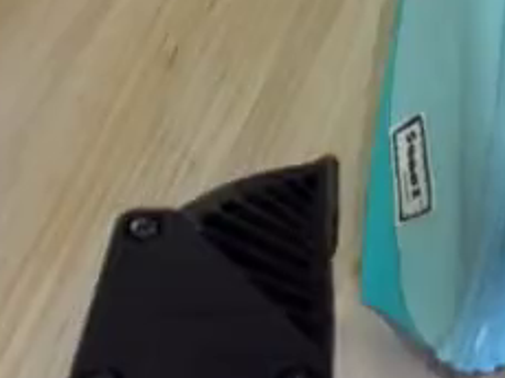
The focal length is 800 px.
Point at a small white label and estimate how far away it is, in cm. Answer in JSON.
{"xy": [413, 168], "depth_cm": 24.9}
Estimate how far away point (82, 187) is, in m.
0.300
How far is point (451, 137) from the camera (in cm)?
22.9
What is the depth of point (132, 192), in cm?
29.9
